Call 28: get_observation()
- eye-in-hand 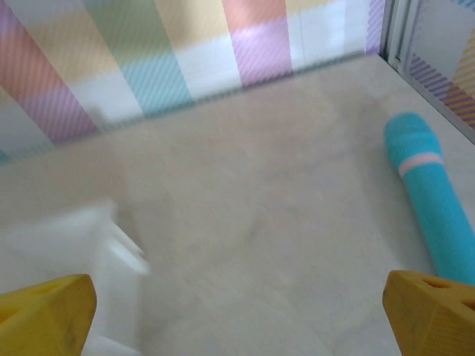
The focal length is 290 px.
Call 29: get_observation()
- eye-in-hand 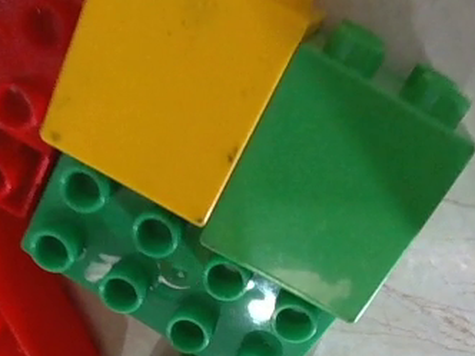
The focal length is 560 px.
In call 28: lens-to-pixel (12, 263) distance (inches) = 10
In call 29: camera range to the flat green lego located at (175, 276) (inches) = 5
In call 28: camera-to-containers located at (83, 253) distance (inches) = 12
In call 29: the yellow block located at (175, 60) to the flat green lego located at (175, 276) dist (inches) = 2
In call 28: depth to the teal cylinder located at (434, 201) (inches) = 10
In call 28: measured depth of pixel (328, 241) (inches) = 11
